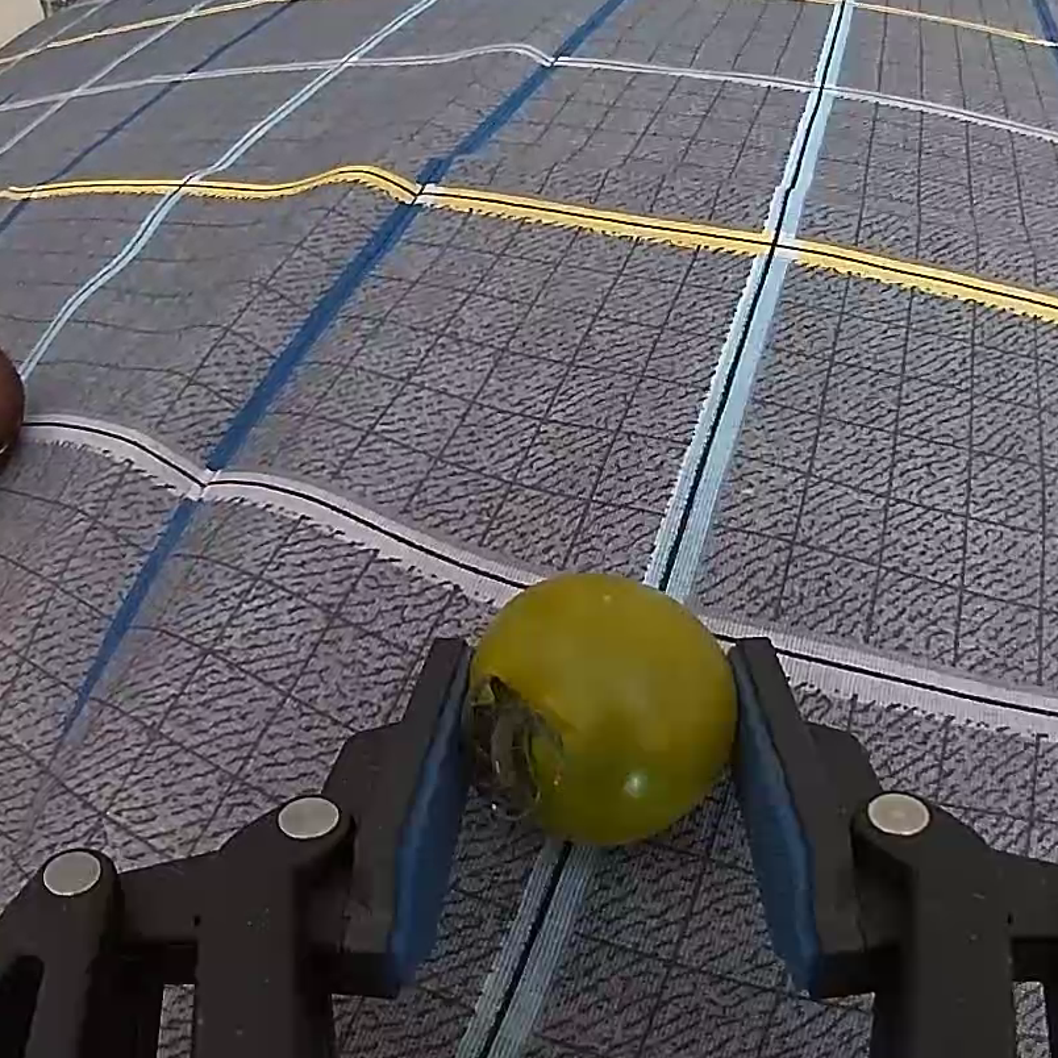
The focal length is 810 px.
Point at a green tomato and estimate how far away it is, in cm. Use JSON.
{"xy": [607, 705], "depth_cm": 9.4}
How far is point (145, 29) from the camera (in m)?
0.429
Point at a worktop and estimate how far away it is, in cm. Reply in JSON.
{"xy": [870, 380], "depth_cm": 16.9}
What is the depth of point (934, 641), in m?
0.129
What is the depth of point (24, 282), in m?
0.232
